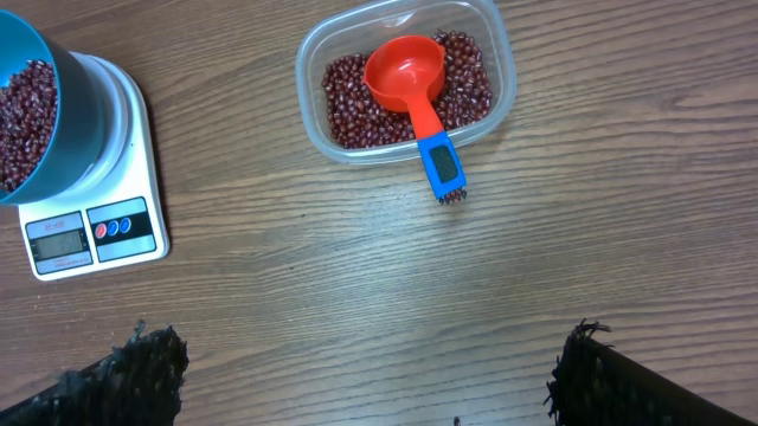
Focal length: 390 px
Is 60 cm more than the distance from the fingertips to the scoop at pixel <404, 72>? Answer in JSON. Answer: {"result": true}
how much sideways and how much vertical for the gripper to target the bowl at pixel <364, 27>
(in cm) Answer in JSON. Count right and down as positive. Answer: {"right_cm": -1.1, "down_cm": -7.8}
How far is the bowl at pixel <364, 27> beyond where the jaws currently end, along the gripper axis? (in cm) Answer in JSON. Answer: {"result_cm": 26.2}
